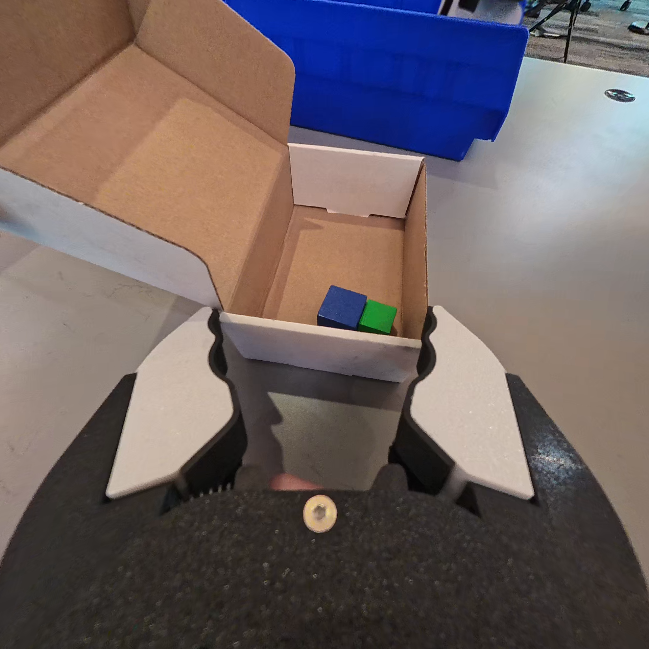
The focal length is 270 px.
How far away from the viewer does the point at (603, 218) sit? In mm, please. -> roughly 247 millimeters
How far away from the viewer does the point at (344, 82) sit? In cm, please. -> roughly 26.1 centimeters
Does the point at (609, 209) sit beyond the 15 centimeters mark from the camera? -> yes
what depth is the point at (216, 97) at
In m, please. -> roughly 0.176 meters
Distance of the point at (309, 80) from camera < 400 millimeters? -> yes
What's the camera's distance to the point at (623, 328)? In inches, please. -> roughly 7.6 inches
